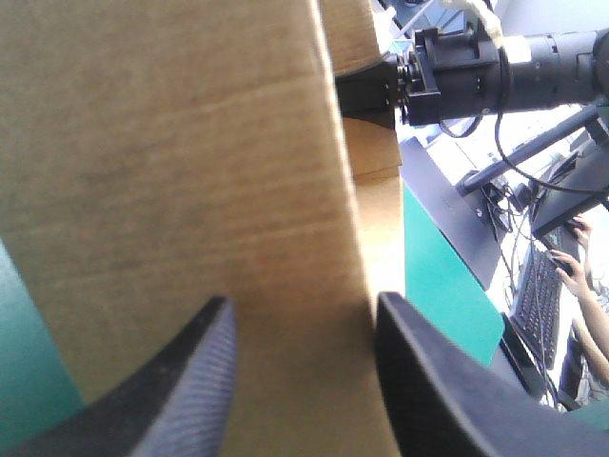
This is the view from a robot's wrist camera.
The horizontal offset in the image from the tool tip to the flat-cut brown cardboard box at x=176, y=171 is 0.030 metres to the left.
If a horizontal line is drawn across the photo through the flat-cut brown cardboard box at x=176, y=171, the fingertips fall below it.
